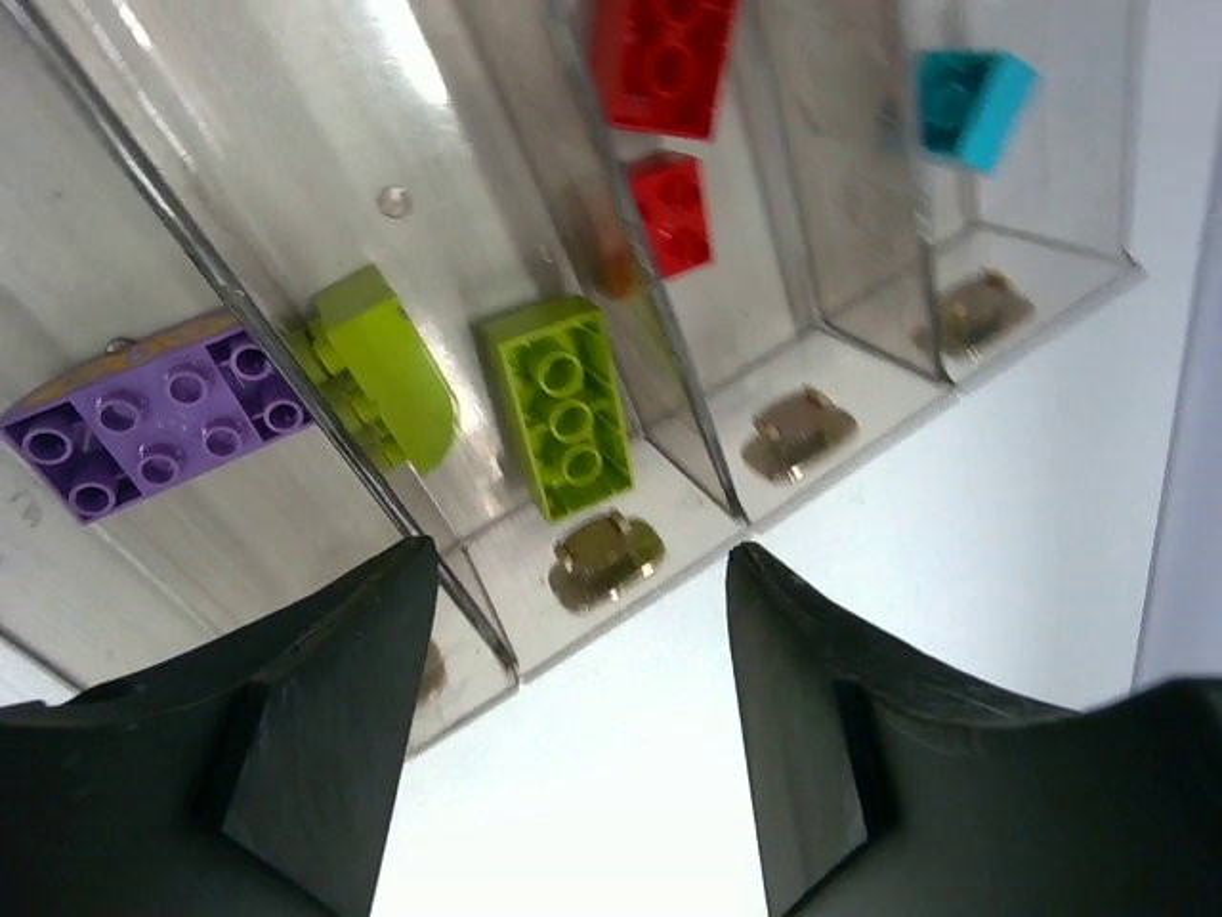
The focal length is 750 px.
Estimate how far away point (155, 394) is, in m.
0.175
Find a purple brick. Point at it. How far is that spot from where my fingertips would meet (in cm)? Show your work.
Where the fingertips would meet: pixel (575, 555), depth: about 14.9 cm
Purple brick: pixel (163, 411), depth: about 17.7 cm
Ahead = object depth - fingertip depth = 17.7 - 14.9 = 2.8 cm
Right of the fingertips: about -10.0 cm
Down from the fingertips: about -3.1 cm
Straight-line distance = sqrt(ahead^2 + right^2 + down^2) = sqrt(2.8^2 + (-10.0)^2 + (-3.1)^2) = 10.8 cm
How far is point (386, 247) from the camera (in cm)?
20.2
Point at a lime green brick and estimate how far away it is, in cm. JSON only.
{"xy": [548, 348], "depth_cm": 21.1}
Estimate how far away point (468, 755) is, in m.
0.307
